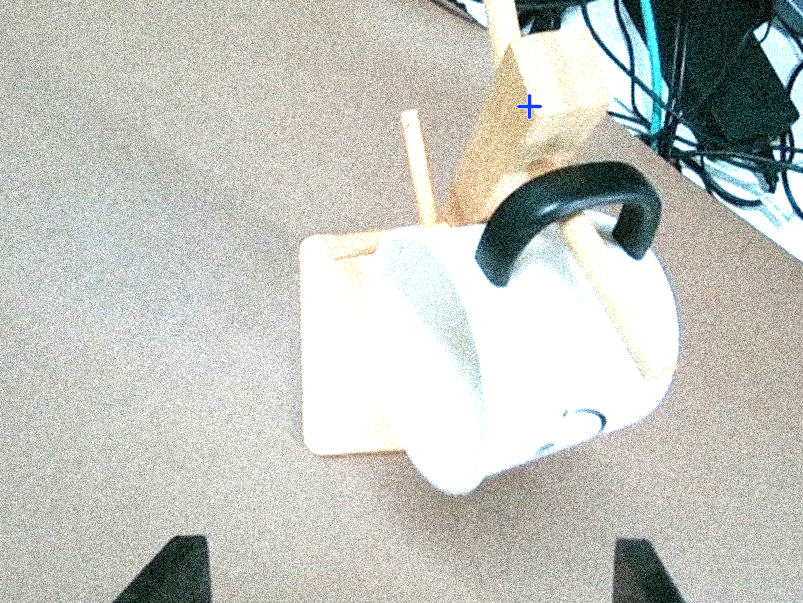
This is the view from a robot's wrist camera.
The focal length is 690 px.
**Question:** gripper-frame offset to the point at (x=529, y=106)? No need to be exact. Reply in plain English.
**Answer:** The three-part move needed to put the fingertips on the point at (x=529, y=106) is 1 inch right, 5 inches up and 1 inch forward.

